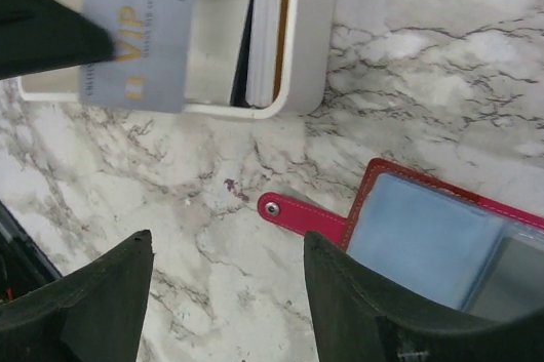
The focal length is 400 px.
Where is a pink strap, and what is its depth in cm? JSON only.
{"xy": [297, 215], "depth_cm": 25.3}
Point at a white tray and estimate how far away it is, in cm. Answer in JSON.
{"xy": [311, 5], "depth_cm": 20.1}
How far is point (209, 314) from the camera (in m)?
0.315
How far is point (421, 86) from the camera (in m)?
0.209
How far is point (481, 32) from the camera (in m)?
0.191
